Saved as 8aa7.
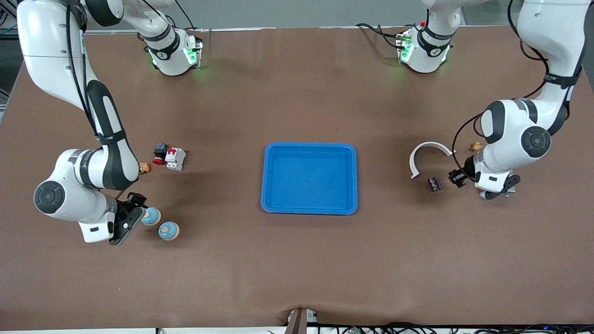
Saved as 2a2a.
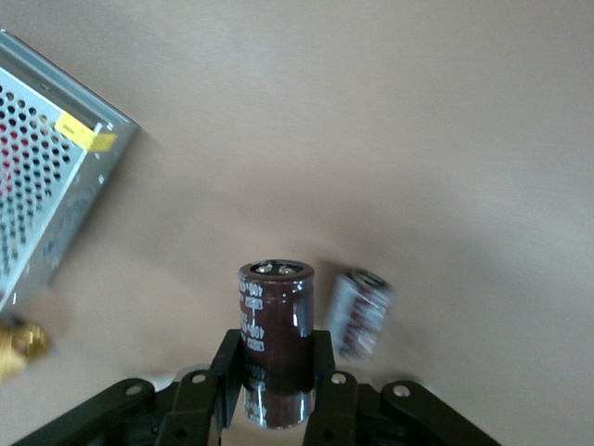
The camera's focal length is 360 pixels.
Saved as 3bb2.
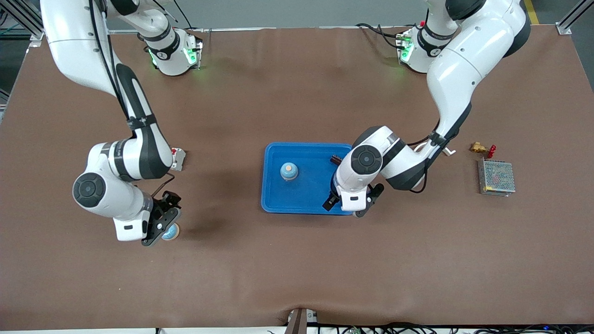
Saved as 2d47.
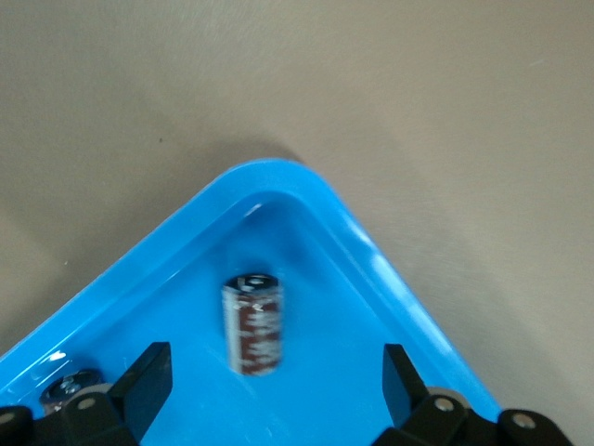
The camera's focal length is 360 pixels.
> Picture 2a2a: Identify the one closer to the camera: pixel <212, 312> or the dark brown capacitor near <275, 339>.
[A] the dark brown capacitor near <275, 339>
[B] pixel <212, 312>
[A]
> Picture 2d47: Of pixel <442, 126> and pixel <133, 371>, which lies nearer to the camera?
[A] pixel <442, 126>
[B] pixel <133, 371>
[B]
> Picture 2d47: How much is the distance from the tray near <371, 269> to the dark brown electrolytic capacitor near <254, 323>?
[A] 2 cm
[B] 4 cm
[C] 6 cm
[C]
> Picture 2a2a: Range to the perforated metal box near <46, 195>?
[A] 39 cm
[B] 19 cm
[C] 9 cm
[B]
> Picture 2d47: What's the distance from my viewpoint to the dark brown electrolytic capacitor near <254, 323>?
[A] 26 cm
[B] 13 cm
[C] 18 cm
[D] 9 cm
[C]
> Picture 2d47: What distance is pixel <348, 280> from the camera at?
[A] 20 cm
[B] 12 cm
[A]
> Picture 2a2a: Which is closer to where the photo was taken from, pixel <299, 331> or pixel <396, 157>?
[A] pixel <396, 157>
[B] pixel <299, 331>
[B]
